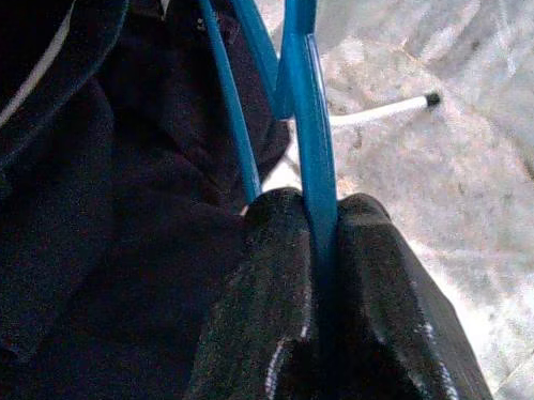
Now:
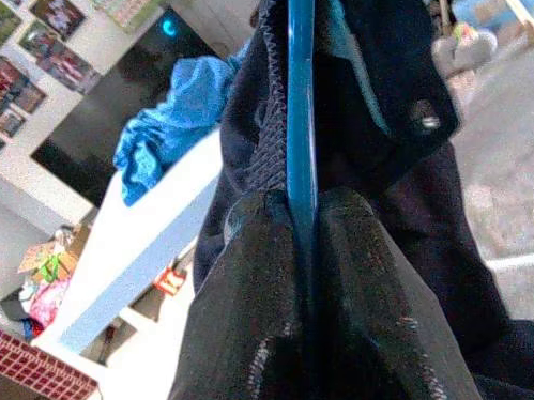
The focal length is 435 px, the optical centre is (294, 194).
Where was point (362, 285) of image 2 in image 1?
on the gripper
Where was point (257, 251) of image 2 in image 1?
on the gripper
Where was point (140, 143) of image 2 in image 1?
out of view
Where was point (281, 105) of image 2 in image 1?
moved
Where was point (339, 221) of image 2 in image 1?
on the gripper
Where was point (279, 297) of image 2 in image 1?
on the gripper
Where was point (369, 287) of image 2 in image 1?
on the gripper
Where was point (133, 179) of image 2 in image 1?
out of view
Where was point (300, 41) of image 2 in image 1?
moved
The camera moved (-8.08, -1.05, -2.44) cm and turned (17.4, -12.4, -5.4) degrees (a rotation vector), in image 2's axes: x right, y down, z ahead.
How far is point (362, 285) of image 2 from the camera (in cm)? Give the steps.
Match in image 1: it moves with the camera, so can't triangulate
Depth by eye ~ 6.2 cm
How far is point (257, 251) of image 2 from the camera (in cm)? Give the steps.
Match in image 1: it moves with the camera, so can't triangulate
Depth by eye ~ 6.8 cm
